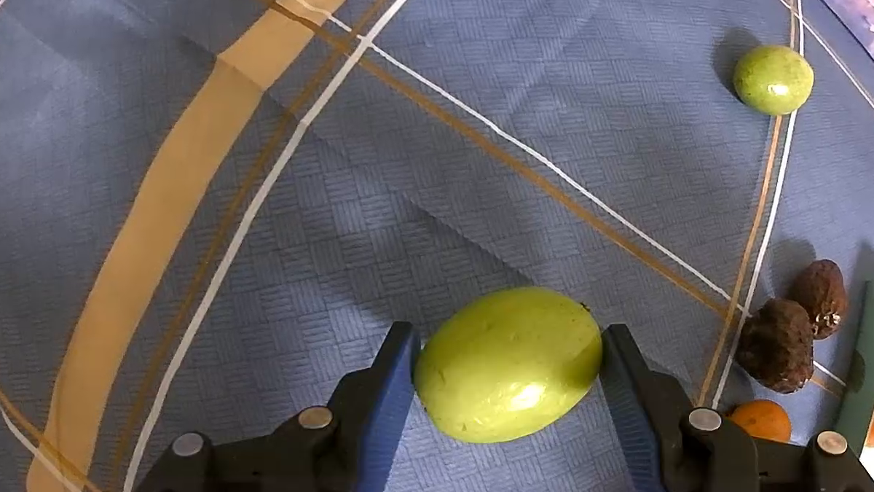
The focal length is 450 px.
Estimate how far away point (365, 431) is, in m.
0.073
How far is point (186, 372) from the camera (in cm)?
11.5
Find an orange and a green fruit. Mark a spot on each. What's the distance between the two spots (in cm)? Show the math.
Orange: pixel (757, 416), depth ≈ 15.2 cm
Green fruit: pixel (515, 361), depth ≈ 9.9 cm
Difference across the image ≈ 11.6 cm
Depth difference = 15.2 − 9.9 = 5.3 cm
Straight-line distance = √(difference across the image² + depth difference²) = √(11.6² + 5.3²) = 12.8 cm
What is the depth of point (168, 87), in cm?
13.0
